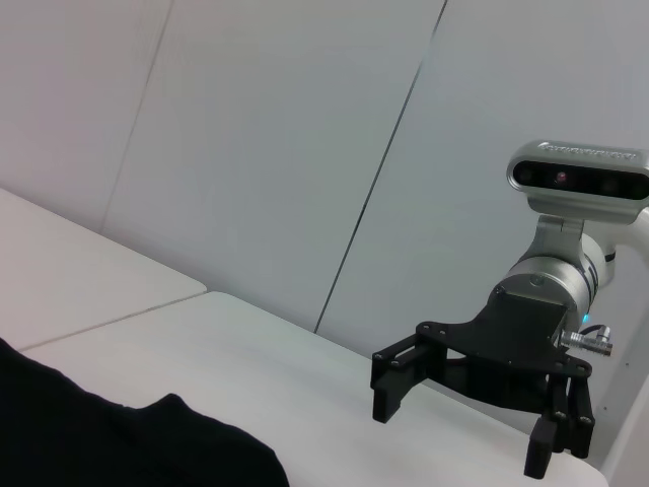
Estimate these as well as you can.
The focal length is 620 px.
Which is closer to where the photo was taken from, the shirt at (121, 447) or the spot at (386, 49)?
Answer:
The shirt at (121, 447).
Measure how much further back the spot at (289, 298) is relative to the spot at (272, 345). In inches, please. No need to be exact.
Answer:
5 inches.
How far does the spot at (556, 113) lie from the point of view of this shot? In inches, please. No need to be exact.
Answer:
32 inches.
